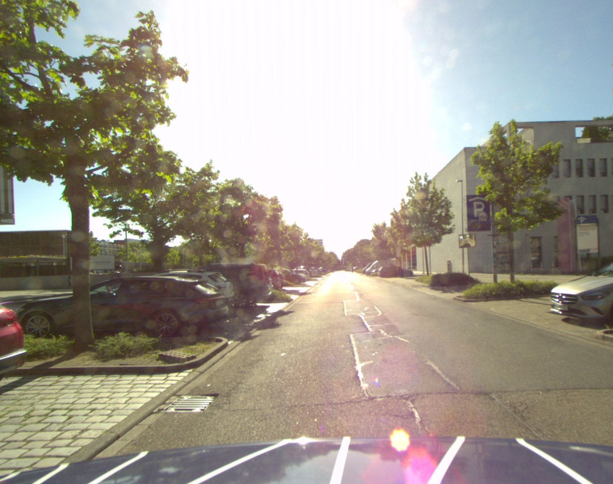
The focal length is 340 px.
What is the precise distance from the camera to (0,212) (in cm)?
2477

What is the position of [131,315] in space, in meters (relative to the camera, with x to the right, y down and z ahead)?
(-3.89, 1.69, 8.08)

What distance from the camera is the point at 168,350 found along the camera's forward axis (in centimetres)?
712

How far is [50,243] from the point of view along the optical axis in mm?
58158

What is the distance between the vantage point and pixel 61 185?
643 centimetres

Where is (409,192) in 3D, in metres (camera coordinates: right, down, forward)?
(8.53, -4.02, 27.02)

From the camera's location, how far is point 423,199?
86.5 ft

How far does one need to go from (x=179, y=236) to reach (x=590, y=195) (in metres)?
47.0

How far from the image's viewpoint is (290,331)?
8994mm

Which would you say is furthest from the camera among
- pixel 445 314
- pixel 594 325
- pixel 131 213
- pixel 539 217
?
pixel 131 213

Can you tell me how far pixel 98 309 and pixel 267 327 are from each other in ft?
13.6

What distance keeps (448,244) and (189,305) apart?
45.1 metres

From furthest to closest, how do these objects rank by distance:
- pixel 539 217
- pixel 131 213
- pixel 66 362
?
pixel 131 213
pixel 539 217
pixel 66 362

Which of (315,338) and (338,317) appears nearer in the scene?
(315,338)

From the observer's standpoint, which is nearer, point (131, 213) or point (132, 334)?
point (132, 334)

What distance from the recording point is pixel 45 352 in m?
6.52

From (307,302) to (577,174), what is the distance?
136 feet

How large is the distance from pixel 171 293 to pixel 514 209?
13.0 meters

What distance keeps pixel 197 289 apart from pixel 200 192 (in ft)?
66.2

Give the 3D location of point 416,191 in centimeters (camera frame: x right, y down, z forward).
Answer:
(899, -403, 2677)

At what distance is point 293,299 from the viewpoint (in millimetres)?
16970

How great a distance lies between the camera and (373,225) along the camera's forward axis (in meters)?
50.9

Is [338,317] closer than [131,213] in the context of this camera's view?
Yes
